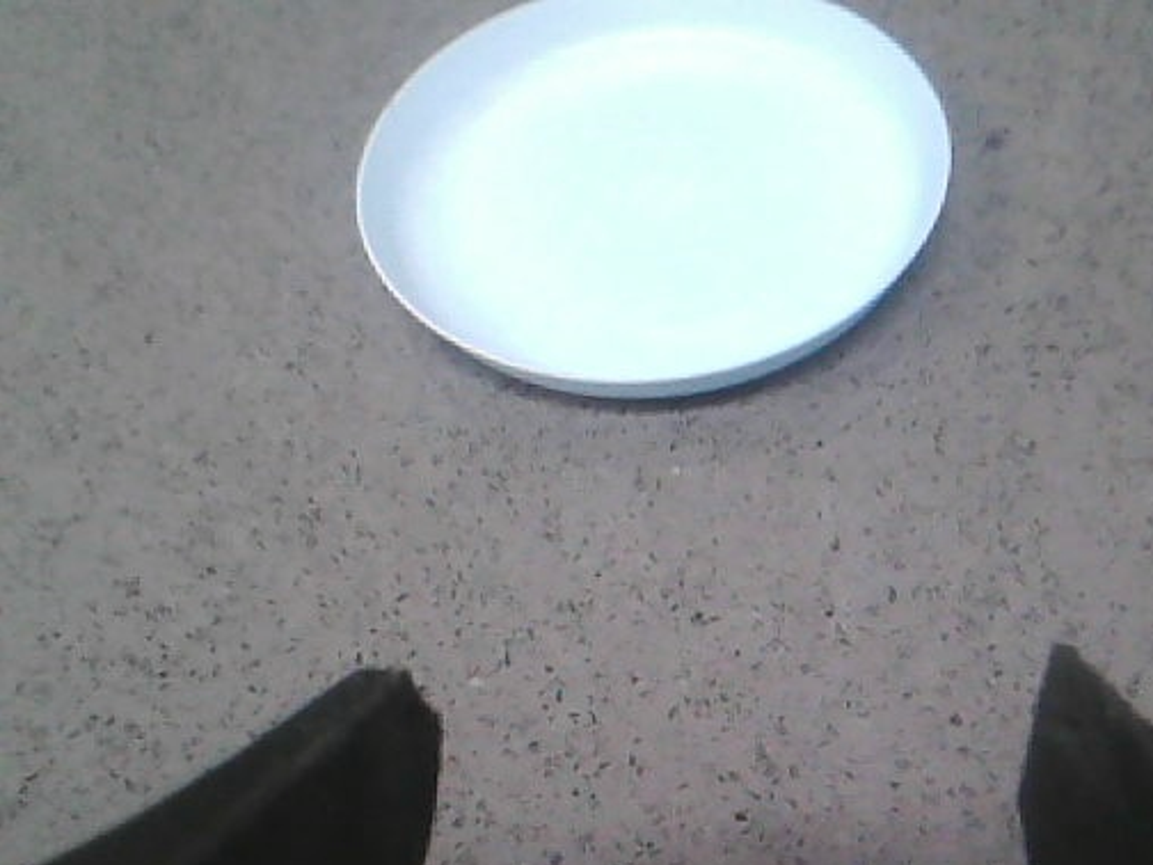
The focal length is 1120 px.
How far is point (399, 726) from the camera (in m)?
0.103
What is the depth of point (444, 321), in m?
0.327
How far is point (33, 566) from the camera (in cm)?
30.6
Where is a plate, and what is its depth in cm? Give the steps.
Pixel: (625, 195)
Edge pixels: (358, 199), (943, 199)
Apparent size = 943 - 358 = 585 px
Real size ≈ 17.9 cm
Depth = focal length * real size / apparent size = 1120 * 17.9 / 585 = 34.3 cm
